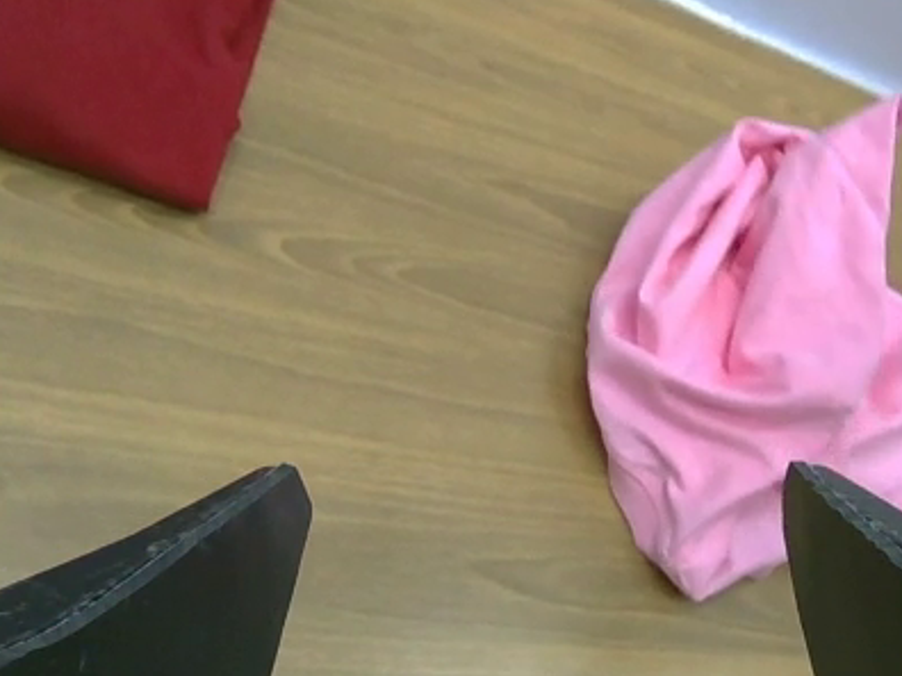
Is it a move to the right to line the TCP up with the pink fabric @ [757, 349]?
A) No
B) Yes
B)
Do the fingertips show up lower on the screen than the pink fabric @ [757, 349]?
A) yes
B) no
A)
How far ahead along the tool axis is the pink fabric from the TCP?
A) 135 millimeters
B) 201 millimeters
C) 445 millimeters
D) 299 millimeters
B)
